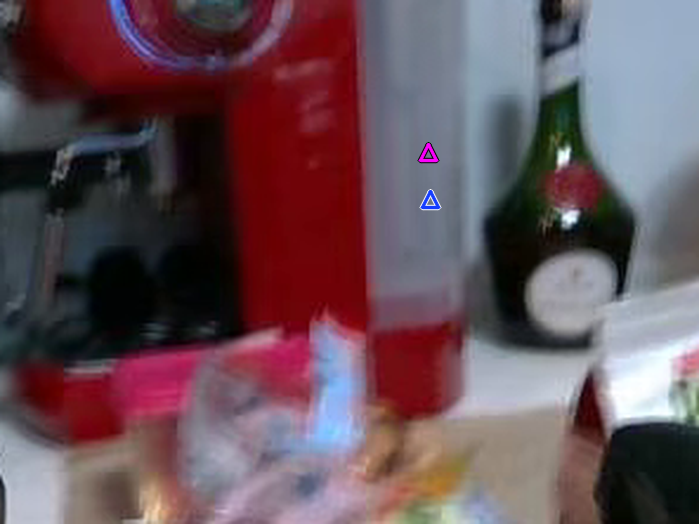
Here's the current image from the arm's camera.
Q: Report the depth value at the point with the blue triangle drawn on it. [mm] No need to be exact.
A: It's roughly 523 mm from the lens.
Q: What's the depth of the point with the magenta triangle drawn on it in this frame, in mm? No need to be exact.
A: It's 520 mm away.
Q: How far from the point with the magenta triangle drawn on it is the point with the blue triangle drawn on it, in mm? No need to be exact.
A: Best guess: 24 mm.
